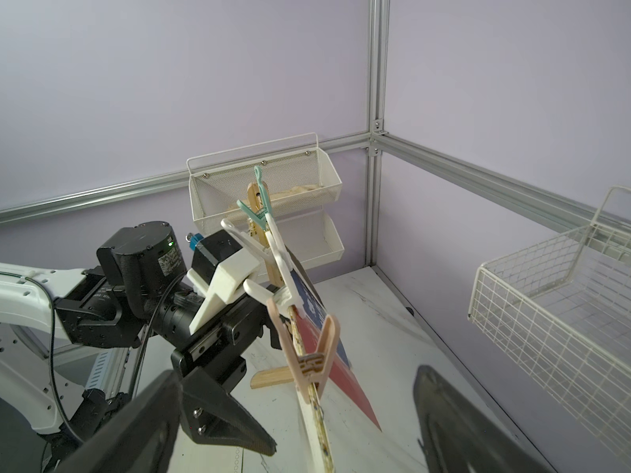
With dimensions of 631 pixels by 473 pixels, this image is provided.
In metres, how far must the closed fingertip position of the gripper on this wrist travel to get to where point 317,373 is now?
0.065

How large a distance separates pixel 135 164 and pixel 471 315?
677mm

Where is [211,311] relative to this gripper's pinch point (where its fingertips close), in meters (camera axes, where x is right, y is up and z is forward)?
(-0.082, -0.011, 0.127)

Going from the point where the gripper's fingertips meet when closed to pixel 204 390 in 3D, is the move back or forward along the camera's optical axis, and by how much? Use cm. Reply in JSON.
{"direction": "forward", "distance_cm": 9.8}

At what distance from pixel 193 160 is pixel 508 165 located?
607mm

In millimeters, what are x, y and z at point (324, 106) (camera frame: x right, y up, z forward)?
(20, 303, 656)

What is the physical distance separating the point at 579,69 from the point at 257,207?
39.8 cm

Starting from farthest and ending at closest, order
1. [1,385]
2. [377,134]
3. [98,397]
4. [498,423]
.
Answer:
[377,134], [498,423], [98,397], [1,385]

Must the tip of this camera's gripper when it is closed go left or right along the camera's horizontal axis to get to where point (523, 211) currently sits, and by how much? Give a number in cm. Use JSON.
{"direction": "right", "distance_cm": 30.2}

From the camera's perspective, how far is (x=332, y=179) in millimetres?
619

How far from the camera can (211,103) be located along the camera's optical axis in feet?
1.847

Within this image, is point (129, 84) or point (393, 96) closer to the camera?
point (129, 84)

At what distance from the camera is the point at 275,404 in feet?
1.861

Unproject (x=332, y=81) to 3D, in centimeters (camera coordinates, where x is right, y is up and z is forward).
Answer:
(3.8, 34.9, 63.6)

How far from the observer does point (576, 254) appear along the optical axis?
347 mm

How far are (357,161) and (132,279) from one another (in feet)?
2.117

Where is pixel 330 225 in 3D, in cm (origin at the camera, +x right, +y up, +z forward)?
(3.8, 2.9, 73.2)

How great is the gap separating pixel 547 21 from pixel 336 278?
682 millimetres

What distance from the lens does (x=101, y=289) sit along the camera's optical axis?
0.260 meters

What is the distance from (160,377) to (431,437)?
89 mm

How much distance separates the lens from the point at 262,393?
58.9cm

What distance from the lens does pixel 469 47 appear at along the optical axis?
1.440 ft

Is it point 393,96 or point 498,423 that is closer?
point 498,423

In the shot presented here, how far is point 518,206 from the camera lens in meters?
0.409

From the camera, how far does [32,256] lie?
571 millimetres

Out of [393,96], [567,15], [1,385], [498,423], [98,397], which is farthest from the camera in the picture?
[393,96]

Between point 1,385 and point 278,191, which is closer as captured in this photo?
point 1,385
